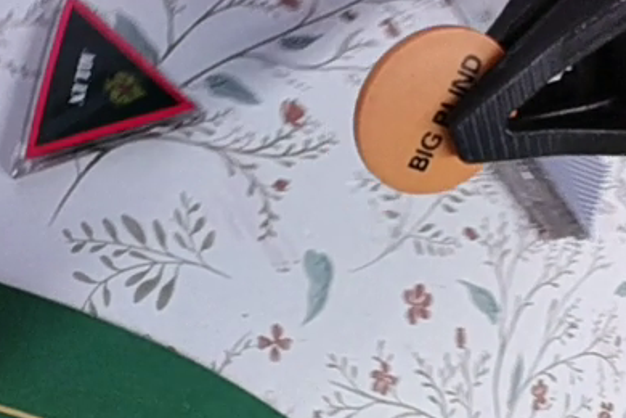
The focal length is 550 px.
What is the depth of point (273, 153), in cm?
20.4
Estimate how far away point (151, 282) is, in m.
0.168
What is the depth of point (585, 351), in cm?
28.3
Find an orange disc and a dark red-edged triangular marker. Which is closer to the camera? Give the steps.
Orange disc: pixel (416, 84), depth: about 13.2 cm
Dark red-edged triangular marker: pixel (101, 92), depth: about 16.3 cm
Compare the depths: 13.2 < 16.3
Closer: orange disc
